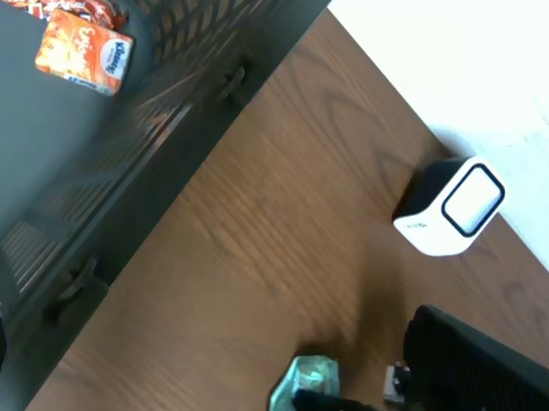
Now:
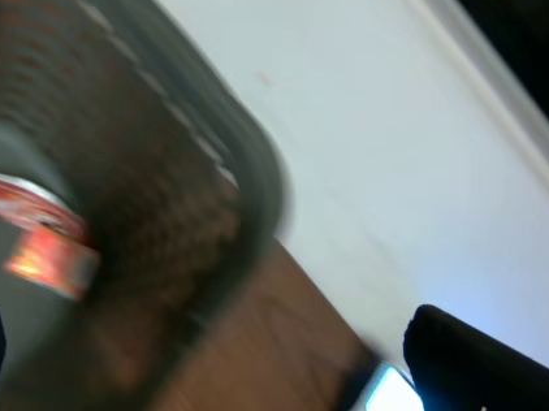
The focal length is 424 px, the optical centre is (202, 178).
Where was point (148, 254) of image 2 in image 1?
[189, 30]
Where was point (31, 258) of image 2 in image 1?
[60, 49]
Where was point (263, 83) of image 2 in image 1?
out of view
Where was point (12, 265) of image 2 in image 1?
[42, 61]
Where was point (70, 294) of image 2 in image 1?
[107, 88]
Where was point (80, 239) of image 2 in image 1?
[109, 25]
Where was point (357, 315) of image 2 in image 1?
[436, 109]
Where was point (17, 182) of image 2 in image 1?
out of view
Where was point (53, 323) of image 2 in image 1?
[96, 120]
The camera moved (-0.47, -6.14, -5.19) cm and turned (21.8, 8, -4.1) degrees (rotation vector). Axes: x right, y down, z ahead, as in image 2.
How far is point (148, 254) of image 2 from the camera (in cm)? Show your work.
In image 1: (189, 30)
Lens distortion: small
Without the rotation = (189, 30) rotated by (-21.8, -8, 4.1) degrees = (135, 194)
Parallax in y = 194 − 254 = -60 px
Pixels from centre = 194 − 178 = 16 px
Depth = (focal length × move down − pixels from centre × move ahead) ÷ parallax = (424 × (-6.14) − 16 × (-5.19)) ÷ (-60) = (-2603.36 − (-83.04)) ÷ (-60) = -2520.32 ÷ (-60) = 42.0 cm
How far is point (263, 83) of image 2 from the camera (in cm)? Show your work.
In image 1: out of view, so can't triangulate
Depth ≈ 56.4 cm
